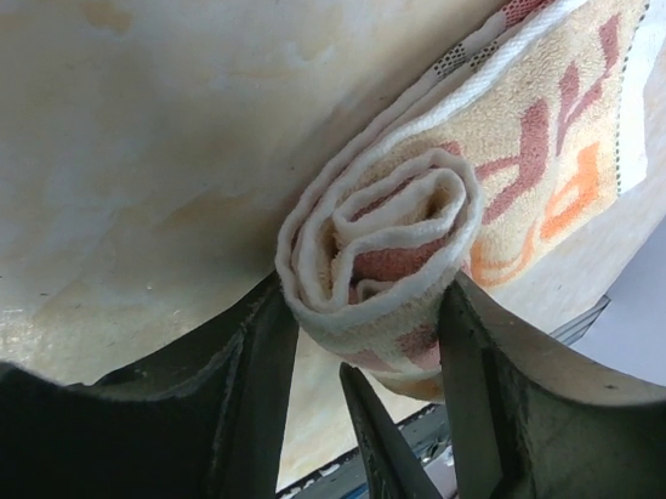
Is it a move to the right to line the TCP up with the towel seen at (496, 158)?
yes
